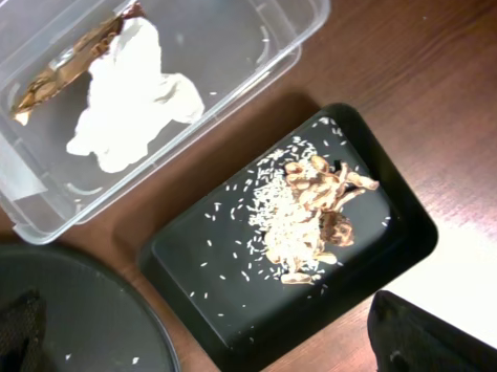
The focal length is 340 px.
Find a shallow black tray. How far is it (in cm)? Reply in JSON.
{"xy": [257, 315], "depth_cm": 39.1}
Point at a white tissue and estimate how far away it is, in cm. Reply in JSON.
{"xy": [138, 99], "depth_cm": 33.2}
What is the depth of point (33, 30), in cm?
34.5
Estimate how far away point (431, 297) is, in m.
0.384
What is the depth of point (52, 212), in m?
0.328
